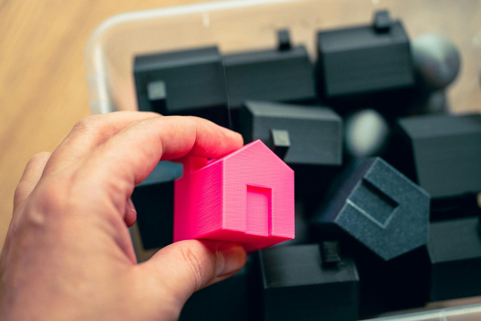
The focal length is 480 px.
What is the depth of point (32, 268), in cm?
15.6
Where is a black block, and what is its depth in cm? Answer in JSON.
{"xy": [376, 209], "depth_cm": 21.9}
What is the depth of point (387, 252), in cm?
21.5
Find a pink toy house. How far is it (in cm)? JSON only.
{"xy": [236, 199], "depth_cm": 17.2}
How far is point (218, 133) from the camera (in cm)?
20.2
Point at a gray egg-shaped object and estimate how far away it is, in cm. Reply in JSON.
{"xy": [435, 60], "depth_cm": 27.5}
